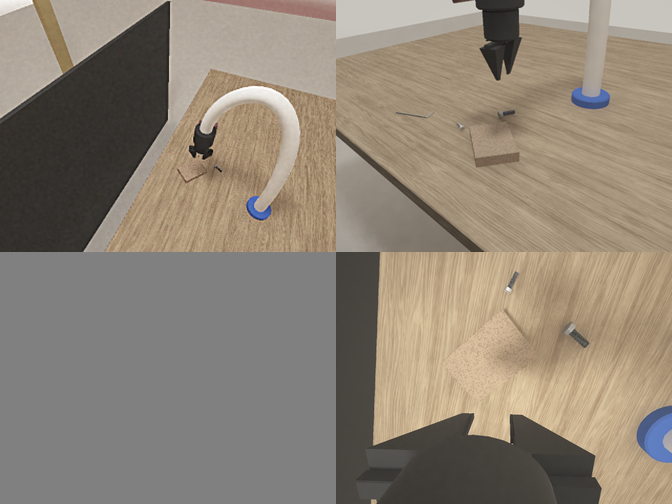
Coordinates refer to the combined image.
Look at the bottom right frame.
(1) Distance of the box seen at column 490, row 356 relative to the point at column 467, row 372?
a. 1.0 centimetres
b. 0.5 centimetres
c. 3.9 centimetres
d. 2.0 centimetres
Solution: c.
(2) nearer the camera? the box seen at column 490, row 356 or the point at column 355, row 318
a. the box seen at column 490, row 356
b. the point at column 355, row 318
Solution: a.
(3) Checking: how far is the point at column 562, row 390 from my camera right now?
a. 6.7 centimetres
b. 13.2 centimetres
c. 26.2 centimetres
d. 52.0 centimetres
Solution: c.
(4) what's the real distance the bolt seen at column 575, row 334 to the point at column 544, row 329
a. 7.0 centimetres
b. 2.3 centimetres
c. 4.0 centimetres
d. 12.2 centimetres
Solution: c.
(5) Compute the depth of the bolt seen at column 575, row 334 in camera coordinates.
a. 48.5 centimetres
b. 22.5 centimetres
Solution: b.
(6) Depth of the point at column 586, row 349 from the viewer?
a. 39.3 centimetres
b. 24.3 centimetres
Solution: b.
